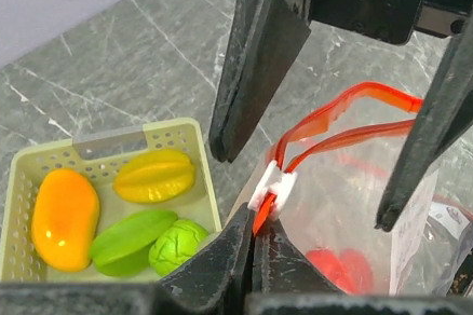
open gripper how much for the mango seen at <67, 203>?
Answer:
6.3 centimetres
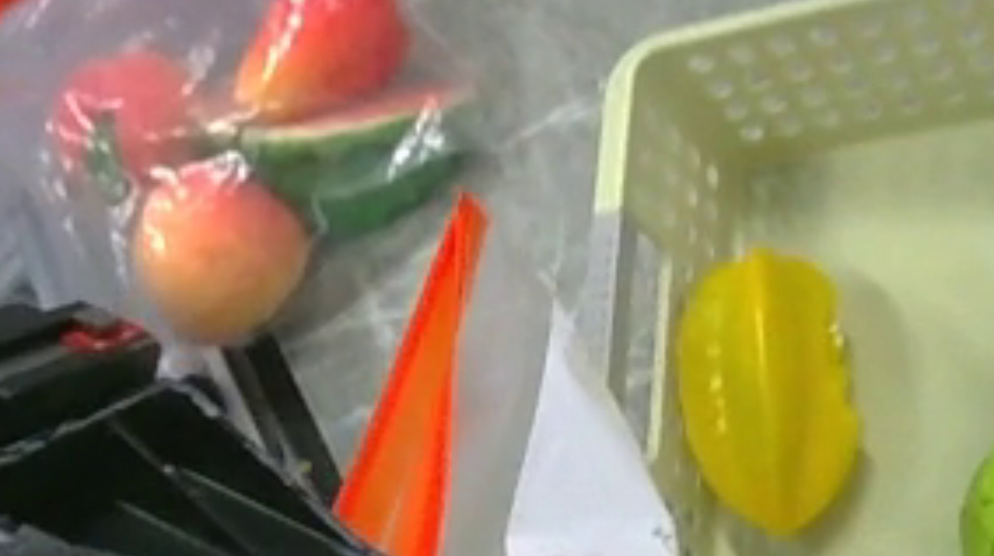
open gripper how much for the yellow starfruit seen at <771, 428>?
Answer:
5.6 centimetres
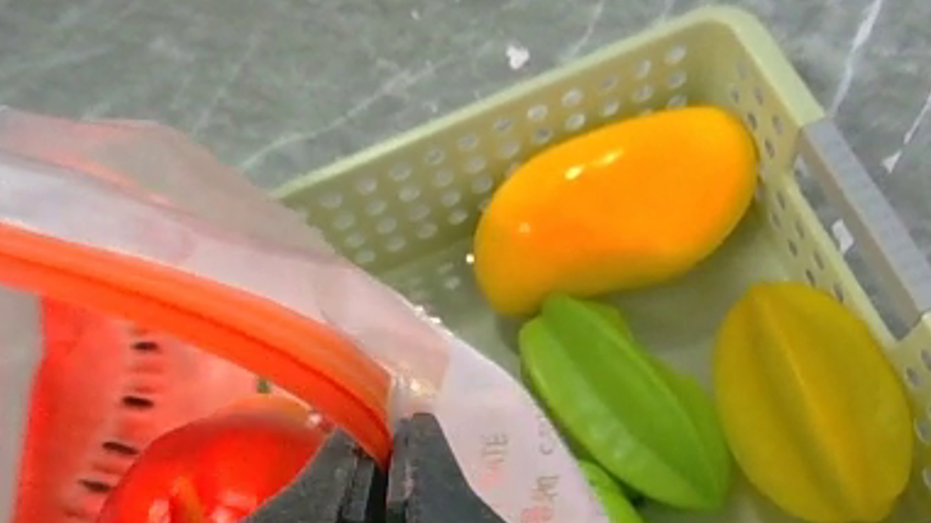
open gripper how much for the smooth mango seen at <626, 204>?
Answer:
6.4 centimetres
